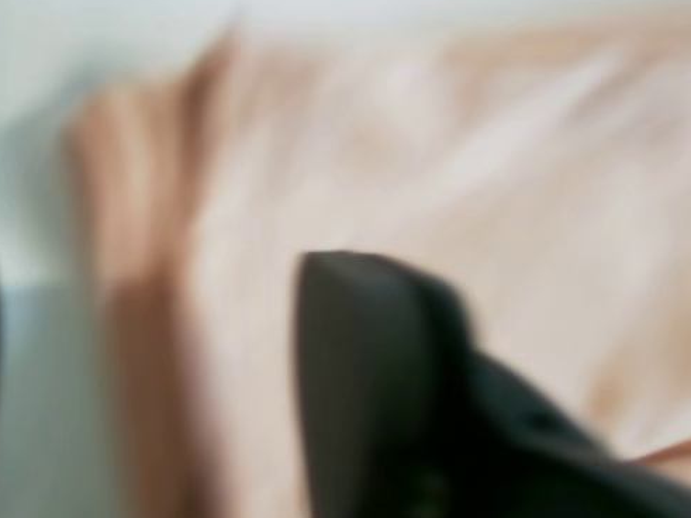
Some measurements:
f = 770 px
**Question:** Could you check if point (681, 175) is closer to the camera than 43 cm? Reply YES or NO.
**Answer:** YES

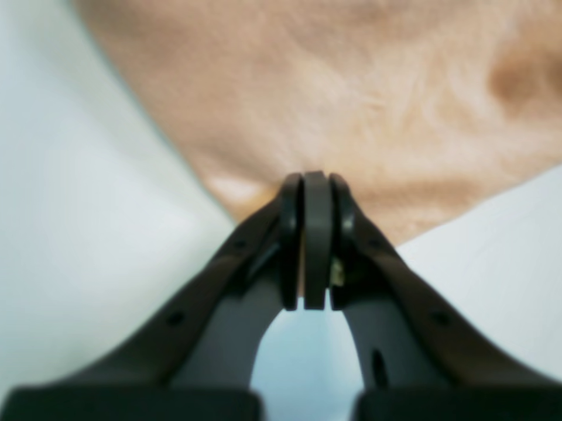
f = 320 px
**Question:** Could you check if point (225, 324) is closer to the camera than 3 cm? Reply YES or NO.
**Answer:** NO

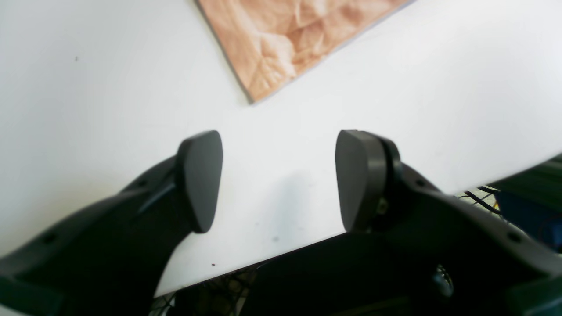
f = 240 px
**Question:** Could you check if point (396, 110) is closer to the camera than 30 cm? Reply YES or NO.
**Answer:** YES

